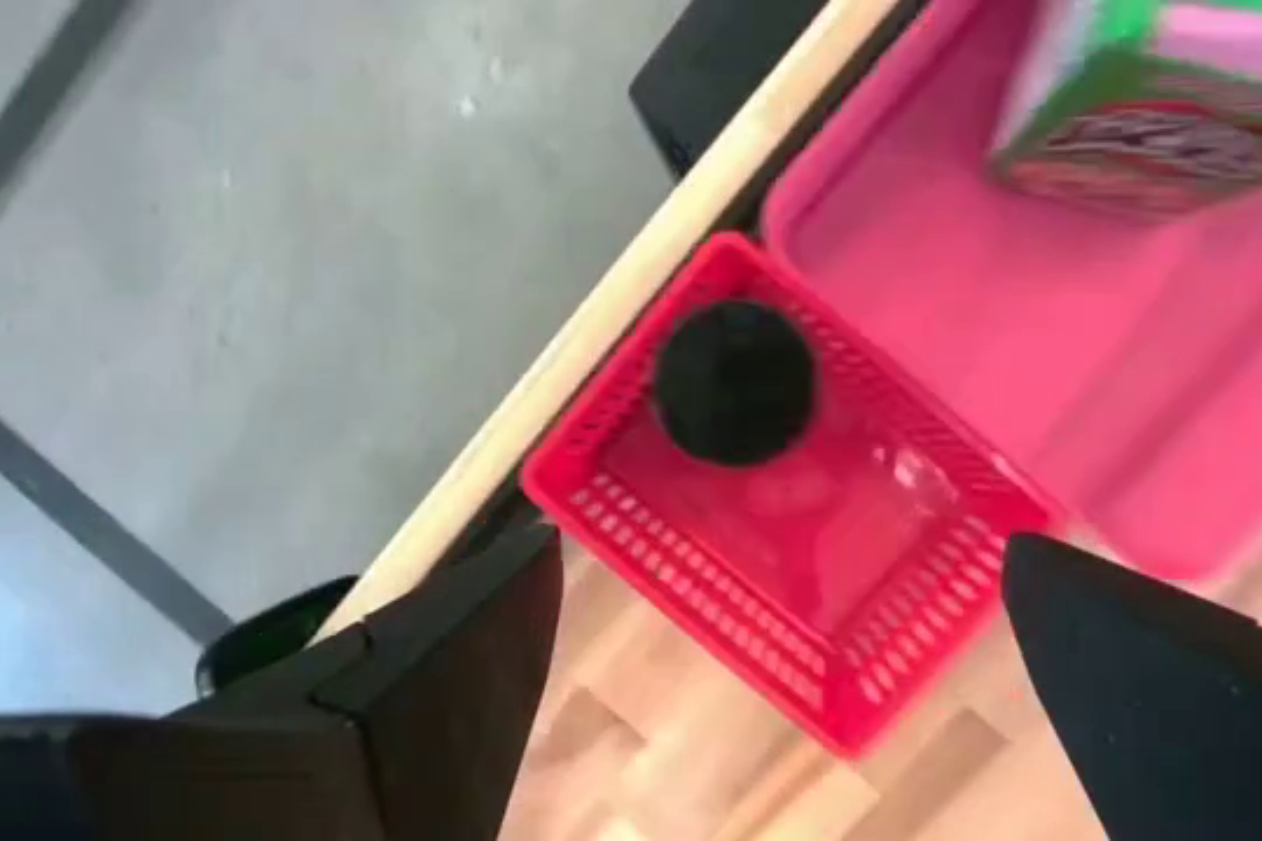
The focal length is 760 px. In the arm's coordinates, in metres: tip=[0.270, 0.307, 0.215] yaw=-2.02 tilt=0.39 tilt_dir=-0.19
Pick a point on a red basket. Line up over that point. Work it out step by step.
Red basket: pixel (816, 557)
Where the gripper would land: (798, 489)
Error right in the image ≈ 0.008 m
Error up in the image ≈ -0.028 m
Image right, in the arm's axes = (cos(yaw), sin(yaw)) = (cos(-2.02), sin(-2.02)) = (-0.434, -0.901)
Image up, in the arm's axes = (-sin(yaw), cos(yaw)) = (0.901, -0.434)
Move = error right × image right + error up × image up = 0.008 × (-0.434, -0.901) + (-0.028) × (0.901, -0.434) = (-0.029, 0.005) m
New position = tip + move = (0.270, 0.307) + (-0.029, 0.005) = (0.241, 0.312) m
Distance to move = √((-0.029)² + 0.005²) = 0.029 m
Lined up to begin with (within 0.02 m)? 0.029 ≥ 0.02, so no
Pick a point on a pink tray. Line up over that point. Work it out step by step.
Pink tray: pixel (1169, 358)
Where the gripper would land: (798, 489)
Error right in the image ≈ 0.147 m
Error up in the image ≈ 0.051 m
Image right, in the arm's axes = (cos(yaw), sin(yaw)) = (cos(-2.02), sin(-2.02)) = (-0.434, -0.901)
Image up, in the arm's axes = (-sin(yaw), cos(yaw)) = (0.901, -0.434)
Move = error right × image right + error up × image up = 0.147 × (-0.434, -0.901) + 0.051 × (0.901, -0.434) = (-0.018, -0.155) m
New position = tip + move = (0.270, 0.307) + (-0.018, -0.155) = (0.252, 0.152) m
Distance to move = √((-0.018)² + (-0.155)²) = 0.156 m
Lined up to begin with (within 0.02 m)? 0.156 ≥ 0.02, so no
